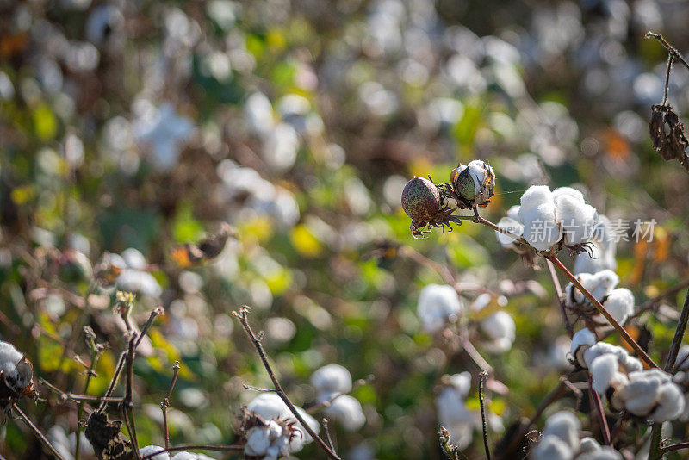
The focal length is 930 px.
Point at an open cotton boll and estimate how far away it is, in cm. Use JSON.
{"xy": [282, 413], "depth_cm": 81.0}
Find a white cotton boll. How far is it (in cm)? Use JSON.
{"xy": [574, 220], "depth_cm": 70.1}
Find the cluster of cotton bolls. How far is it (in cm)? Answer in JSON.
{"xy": [628, 380], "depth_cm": 67.7}
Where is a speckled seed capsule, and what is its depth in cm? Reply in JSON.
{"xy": [420, 200], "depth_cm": 70.2}
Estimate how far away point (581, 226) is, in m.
0.700
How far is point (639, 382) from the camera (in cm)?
65.7
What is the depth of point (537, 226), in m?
0.695
